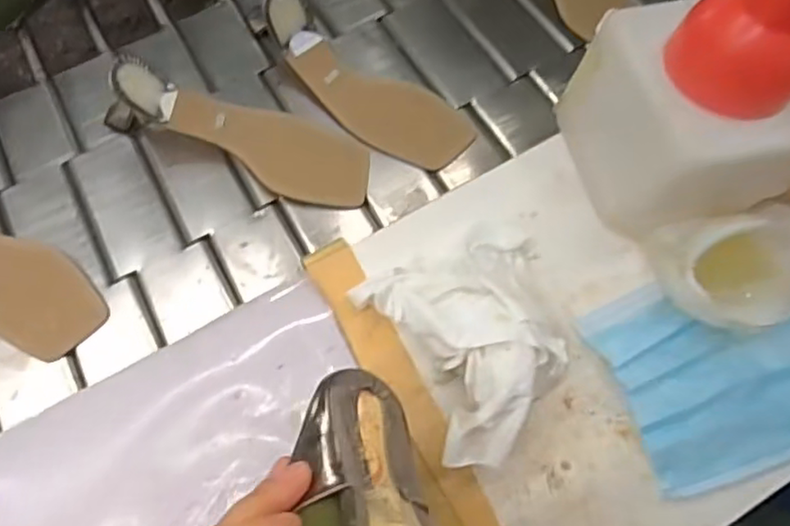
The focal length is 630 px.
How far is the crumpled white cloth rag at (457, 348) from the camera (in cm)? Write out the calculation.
Edge pixels: (386, 270), (499, 466)
Actual span ≈ 13.9 cm
Span in pixels = sqrt((499 - 386)^2 + (466 - 270)^2) = 226 px
Depth = focal length * actual span / span in pixels = 630 * 13.9 / 226 = 38.7 cm
